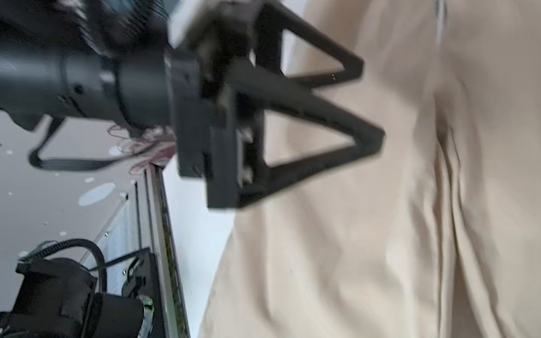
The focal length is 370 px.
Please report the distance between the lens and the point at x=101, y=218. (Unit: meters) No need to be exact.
0.80
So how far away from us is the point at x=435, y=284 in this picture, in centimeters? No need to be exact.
21
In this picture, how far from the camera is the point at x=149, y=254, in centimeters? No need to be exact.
59
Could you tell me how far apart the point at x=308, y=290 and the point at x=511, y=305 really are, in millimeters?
157
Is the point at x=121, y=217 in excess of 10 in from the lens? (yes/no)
Yes
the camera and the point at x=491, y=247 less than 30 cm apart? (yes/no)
Yes
